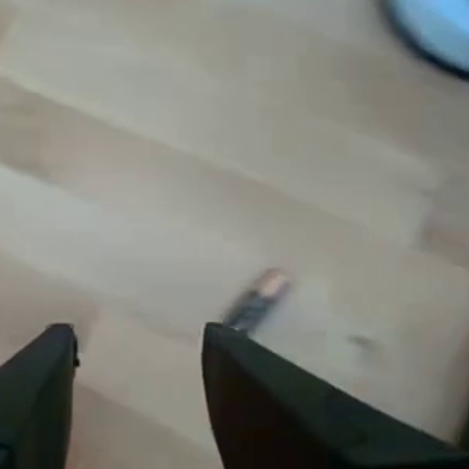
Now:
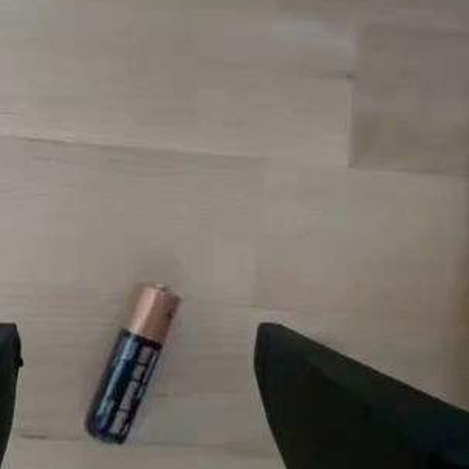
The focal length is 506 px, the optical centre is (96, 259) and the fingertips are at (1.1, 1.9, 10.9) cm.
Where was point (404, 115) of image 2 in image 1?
[456, 227]
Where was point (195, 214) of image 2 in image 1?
[311, 240]
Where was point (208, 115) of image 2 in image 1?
[331, 187]
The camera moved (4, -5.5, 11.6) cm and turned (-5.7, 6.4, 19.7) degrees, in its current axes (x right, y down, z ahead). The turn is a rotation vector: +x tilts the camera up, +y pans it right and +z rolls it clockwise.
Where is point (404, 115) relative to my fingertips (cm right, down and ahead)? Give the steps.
Same point in image 1: (456, 227)
Lens distortion: small
Corrected for the turn = (456, 227) rotated by (5.7, -6.4, -19.7) degrees = (347, 75)
Disparity in x = 347 − 404 = -57 px
Pixels from centre = 347 − 96 = 251 px
Depth = (focal length × move right − pixels from centre × move ahead) ÷ disparity = (506 × 4 − 251 × 11.6) ÷ (-57) = (2024 − 2911.6) ÷ (-57) = -887.6 ÷ (-57) = 15.6 cm
Right of the camera = (x − centre x) × depth ÷ focal length = (404 − 96) × 15.6 ÷ 506 = 9.5 cm
Down from the camera = (y − centre y) × depth ÷ focal length = (115 − 259) × 15.6 ÷ 506 = -4.4 cm
Offset = (right, down, depth) − fingertips = (9.5, -4.4, 15.6) − (1.1, 1.9, 10.9) = (8.4, -6.3, 4.7) cm
Between the fingers? no
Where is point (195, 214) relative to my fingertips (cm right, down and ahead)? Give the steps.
Same point in image 1: (311, 240)
Lens distortion: small
Corrected for the turn = (311, 240) rotated by (5.7, -6.4, -19.7) degrees = (224, 131)
Disparity in y = 131 − 214 = -83 px
Pixels from centre = 131 − 259 = -128 px
Depth = (focal length × move down − pixels from centre × move ahead) ÷ disparity = (506 × (-5.5) − (-128) × 11.6) ÷ (-83) = (-2783 − (-1484.8)) ÷ (-83) = -1298.2 ÷ (-83) = 15.6 cm
Right of the camera = (x − centre x) × depth ÷ focal length = (195 − 96) × 15.6 ÷ 506 = 3.1 cm
Down from the camera = (y − centre y) × depth ÷ focal length = (214 − 259) × 15.6 ÷ 506 = -1.4 cm
Offset = (right, down, depth) − fingertips = (3.1, -1.4, 15.6) − (1.1, 1.9, 10.9) = (2.0, -3.3, 4.7) cm
Between the fingers? no
